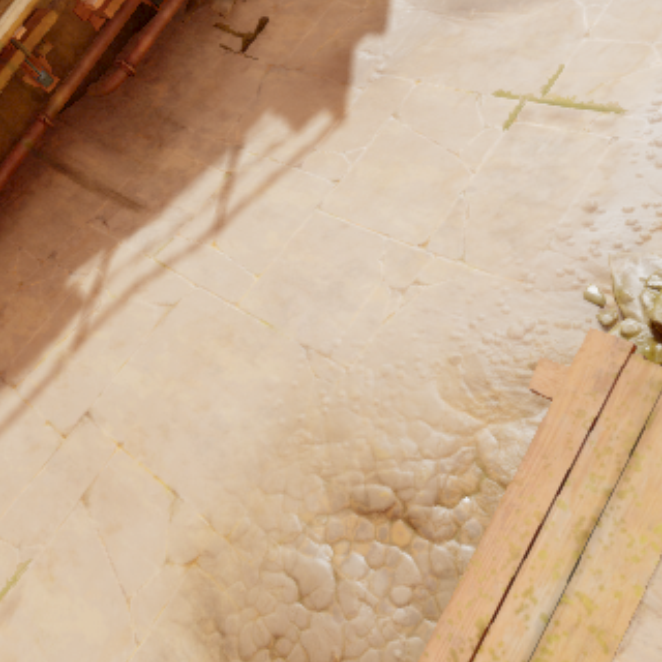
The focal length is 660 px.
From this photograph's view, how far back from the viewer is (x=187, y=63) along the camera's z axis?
7.06m

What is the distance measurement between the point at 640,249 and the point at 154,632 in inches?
158

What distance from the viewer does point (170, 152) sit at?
261 inches

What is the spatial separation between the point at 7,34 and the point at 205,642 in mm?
5171

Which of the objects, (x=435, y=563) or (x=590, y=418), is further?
(x=435, y=563)

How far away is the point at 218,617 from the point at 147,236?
3349 millimetres

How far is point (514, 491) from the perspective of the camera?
380 cm

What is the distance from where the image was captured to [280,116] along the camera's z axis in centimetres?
650

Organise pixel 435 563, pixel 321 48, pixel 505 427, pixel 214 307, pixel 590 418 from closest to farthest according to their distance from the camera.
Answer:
pixel 590 418
pixel 435 563
pixel 505 427
pixel 214 307
pixel 321 48

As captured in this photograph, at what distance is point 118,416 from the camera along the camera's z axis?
17.0ft

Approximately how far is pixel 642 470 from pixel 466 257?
2.05 metres

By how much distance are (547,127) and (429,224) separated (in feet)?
4.12

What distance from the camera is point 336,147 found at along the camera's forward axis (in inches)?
241

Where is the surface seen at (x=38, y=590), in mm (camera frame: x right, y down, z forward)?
(-2099, 1810, 4762)

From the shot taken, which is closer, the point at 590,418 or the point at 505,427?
the point at 590,418

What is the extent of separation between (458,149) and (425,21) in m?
1.85

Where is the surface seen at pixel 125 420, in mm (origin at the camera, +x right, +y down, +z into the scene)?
(-1632, 681, 5160)

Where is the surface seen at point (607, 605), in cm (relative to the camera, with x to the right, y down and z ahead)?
(119, 117, 337)

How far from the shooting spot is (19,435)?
535 cm

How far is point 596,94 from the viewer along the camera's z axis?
5466mm

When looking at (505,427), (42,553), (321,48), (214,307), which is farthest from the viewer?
(321,48)

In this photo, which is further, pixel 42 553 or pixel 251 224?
pixel 251 224

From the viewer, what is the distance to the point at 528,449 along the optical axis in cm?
385
